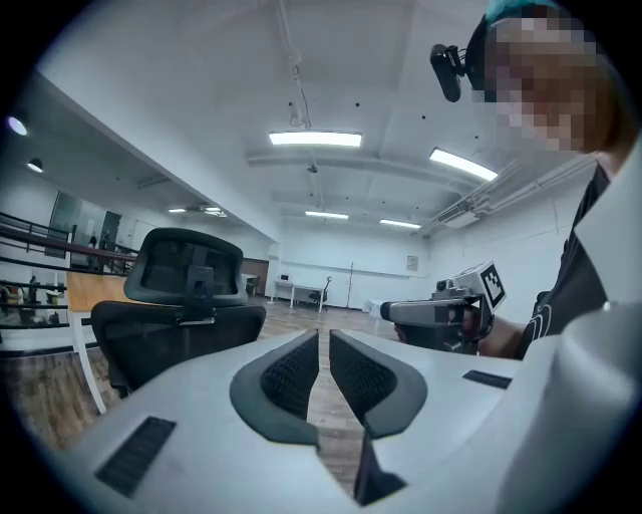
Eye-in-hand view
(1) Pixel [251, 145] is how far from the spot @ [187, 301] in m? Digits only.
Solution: 3.69
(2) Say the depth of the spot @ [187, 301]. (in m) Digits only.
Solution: 0.26
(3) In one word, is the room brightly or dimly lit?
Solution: Brightly
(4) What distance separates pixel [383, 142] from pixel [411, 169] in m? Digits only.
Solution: 0.91
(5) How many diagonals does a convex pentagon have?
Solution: A convex pentagon has five diagonals.
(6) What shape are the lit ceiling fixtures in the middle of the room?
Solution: They are long, narrow rectangles.
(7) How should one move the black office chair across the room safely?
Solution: Hold it firmly by the backrest and roll it slowly while keeping the path clear.
